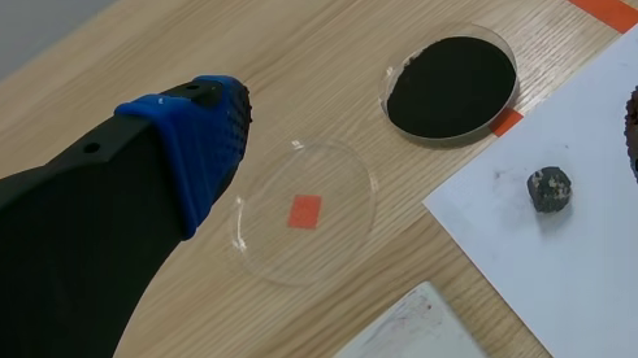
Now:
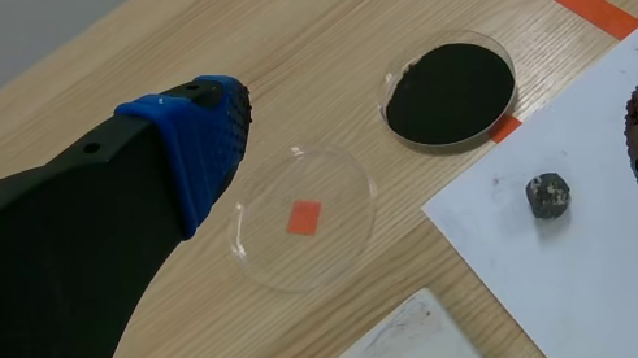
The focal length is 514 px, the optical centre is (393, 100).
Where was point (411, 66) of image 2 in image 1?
[412, 60]
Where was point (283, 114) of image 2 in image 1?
[284, 108]
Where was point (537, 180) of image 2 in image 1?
[538, 174]
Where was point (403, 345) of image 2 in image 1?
[404, 339]
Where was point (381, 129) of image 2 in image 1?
[382, 122]
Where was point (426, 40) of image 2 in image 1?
[428, 34]
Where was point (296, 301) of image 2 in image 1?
[297, 295]
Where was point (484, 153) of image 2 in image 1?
[485, 147]
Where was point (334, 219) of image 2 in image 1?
[335, 213]
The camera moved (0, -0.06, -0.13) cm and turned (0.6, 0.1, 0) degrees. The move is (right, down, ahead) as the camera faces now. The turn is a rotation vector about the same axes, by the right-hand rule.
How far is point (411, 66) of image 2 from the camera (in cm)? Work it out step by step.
Match in image 1: (412, 60)
Lens distortion: small
Corrected for the turn = (412, 60) rotated by (-0.6, -0.1, 0) degrees = (411, 65)
Parallax in y = 65 - 66 = -1 px, too small to triangulate
Depth by eye ~ 34.9 cm
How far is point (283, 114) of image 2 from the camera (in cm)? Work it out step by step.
Match in image 1: (284, 108)
Lens distortion: small
Corrected for the turn = (284, 108) rotated by (-0.6, -0.1, 0) degrees = (283, 113)
Parallax in y = 113 - 114 = -1 px, too small to triangulate
Depth by eye ~ 36.1 cm
